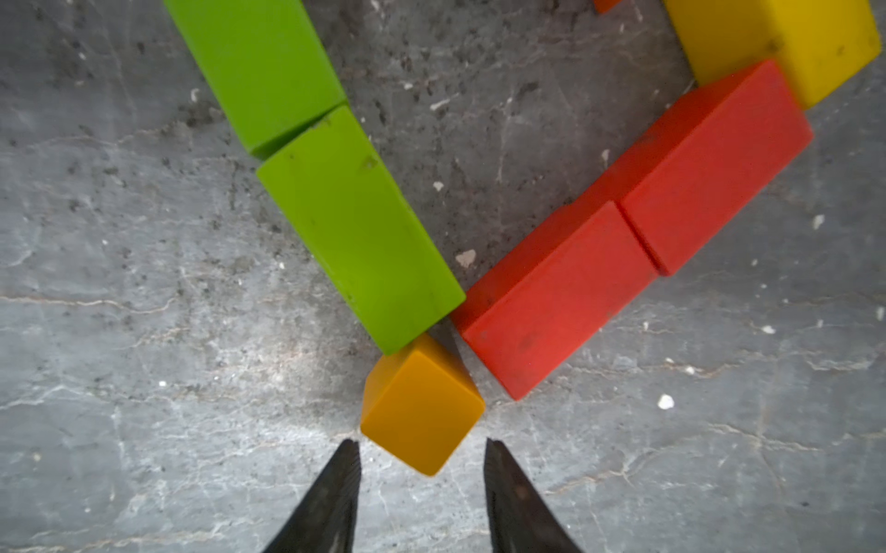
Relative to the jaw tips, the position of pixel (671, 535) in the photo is lower.
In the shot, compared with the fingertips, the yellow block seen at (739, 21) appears higher.
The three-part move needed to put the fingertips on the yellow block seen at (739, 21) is 4 inches to the right, 4 inches up and 2 inches forward.
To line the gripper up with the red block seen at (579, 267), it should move 2 inches to the right and 2 inches up.
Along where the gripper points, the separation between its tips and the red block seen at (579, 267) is 1 inch.
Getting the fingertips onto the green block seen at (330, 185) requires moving 1 inch to the left, 3 inches up and 1 inch forward.
